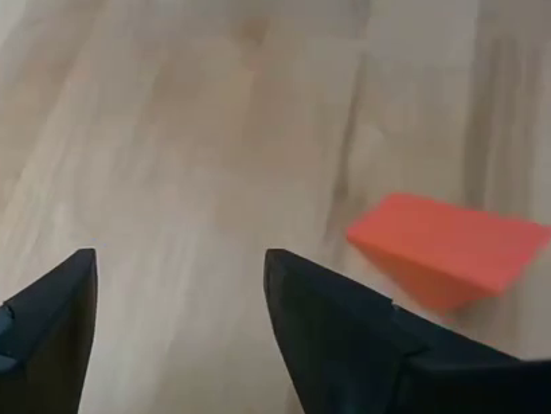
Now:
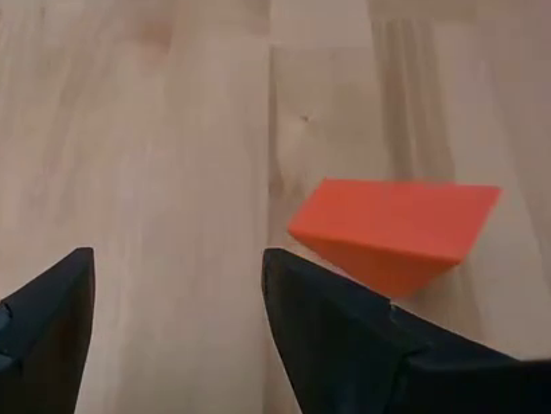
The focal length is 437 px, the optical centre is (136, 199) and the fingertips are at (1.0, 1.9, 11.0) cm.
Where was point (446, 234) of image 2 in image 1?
[495, 264]
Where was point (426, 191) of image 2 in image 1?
[486, 219]
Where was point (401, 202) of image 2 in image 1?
[461, 226]
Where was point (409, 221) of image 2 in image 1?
[462, 246]
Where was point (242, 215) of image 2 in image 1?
[303, 217]
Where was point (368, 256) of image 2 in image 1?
[421, 272]
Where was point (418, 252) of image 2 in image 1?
[463, 276]
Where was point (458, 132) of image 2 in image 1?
[545, 163]
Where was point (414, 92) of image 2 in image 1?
[506, 117]
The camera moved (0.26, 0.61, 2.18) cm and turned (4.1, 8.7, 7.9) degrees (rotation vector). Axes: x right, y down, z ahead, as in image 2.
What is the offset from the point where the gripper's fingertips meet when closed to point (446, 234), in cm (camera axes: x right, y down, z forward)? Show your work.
Match in image 1: (495, 264)
Lens distortion: small
Without the rotation = (495, 264) rotated by (-4.1, -8.7, -7.9) degrees = (405, 247)
Parallax in x = 405 - 446 = -41 px
Pixels from centre = 405 - 136 = 269 px
Depth = (focal length × move right - pixels from centre × move ahead) / parallax = (437 × 0.26 - 269 × 2.18) / (-41) = (113.62 - 586.42) / (-41) = -472.8 / (-41) = 11.5 cm
Right of the camera = (x - centre x) × depth / focal length = (446 - 136) × 11.5 / 437 = 8.2 cm
Down from the camera = (y - centre y) × depth / focal length = (234 - 199) × 11.5 / 437 = 0.9 cm
Offset = (right, down, depth) - fingertips = (8.2, 0.9, 11.5) - (1.0, 1.9, 11.0) = (7.2, -1.0, 0.5) cm
Between the fingers? no
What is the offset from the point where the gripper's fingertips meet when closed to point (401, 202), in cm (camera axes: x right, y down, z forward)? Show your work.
Match in image 1: (461, 226)
Lens distortion: small
Without the rotation = (461, 226) rotated by (-4.1, -8.7, -7.9) degrees = (371, 217)
Parallax in x = 371 - 401 = -30 px
Pixels from centre = 371 - 136 = 235 px
Depth = (focal length × move right - pixels from centre × move ahead) / parallax = (437 × 0.26 - 235 × 2.18) / (-30) = (113.62 - 512.3) / (-30) = -398.68 / (-30) = 13.3 cm
Right of the camera = (x - centre x) × depth / focal length = (401 - 136) × 13.3 / 437 = 8.1 cm
Down from the camera = (y - centre y) × depth / focal length = (202 - 199) × 13.3 / 437 = 0.1 cm
Offset = (right, down, depth) - fingertips = (8.1, 0.1, 13.3) - (1.0, 1.9, 11.0) = (7.1, -1.8, 2.3) cm
Between the fingers? no
